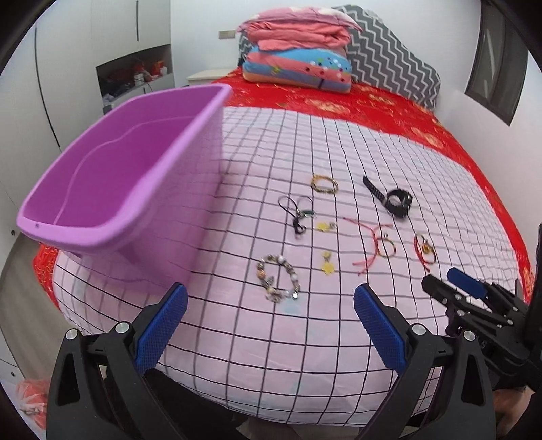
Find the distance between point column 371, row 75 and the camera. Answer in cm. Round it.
around 126cm
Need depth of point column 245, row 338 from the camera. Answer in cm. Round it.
around 24cm
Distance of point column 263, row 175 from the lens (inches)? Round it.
around 17in
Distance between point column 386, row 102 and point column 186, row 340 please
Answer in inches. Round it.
around 64in
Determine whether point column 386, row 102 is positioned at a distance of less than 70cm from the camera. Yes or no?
no
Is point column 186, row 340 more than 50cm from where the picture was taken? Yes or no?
no
